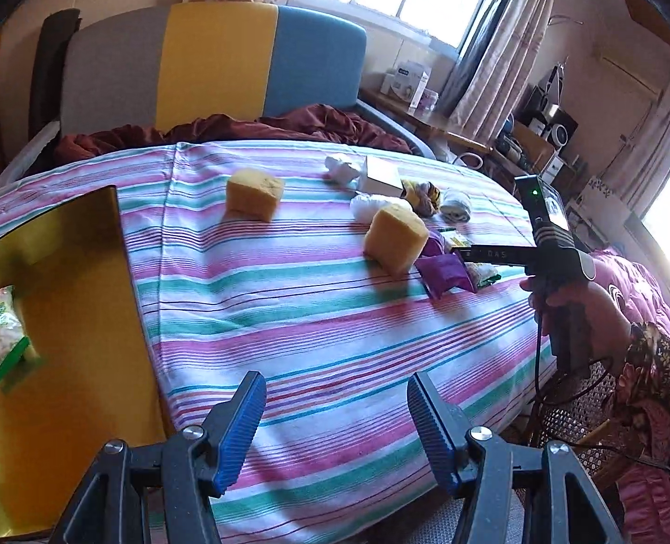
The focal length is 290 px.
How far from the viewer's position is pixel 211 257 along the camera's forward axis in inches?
10.28

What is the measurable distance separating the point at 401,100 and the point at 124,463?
154.5cm

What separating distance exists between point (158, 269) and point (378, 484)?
0.826 ft

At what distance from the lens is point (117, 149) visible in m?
0.422

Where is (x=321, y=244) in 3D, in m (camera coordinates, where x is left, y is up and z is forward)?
(0.014, 0.030, 0.310)

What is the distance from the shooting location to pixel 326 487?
5.72 inches

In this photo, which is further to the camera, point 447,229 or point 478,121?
point 478,121

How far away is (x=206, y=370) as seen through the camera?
0.176m

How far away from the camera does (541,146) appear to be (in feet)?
5.432

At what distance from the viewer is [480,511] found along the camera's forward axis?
4.2cm

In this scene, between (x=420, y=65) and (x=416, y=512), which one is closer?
(x=416, y=512)

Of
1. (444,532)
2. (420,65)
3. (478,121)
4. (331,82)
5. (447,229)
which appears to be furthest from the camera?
(478,121)

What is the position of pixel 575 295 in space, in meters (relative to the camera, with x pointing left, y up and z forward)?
(-0.229, -0.016, 0.203)

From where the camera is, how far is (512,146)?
5.093 feet

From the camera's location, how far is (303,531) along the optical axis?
0.125 metres

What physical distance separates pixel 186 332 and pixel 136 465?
148 millimetres

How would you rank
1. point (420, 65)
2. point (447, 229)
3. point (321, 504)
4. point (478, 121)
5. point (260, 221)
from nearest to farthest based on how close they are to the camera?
point (321, 504) < point (260, 221) < point (447, 229) < point (420, 65) < point (478, 121)

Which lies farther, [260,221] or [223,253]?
[260,221]

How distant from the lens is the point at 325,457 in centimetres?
15.7

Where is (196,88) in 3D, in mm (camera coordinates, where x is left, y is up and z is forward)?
(449, 619, 726)

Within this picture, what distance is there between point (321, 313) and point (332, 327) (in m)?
0.016

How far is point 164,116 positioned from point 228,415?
101.6cm

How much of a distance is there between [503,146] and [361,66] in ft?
3.897
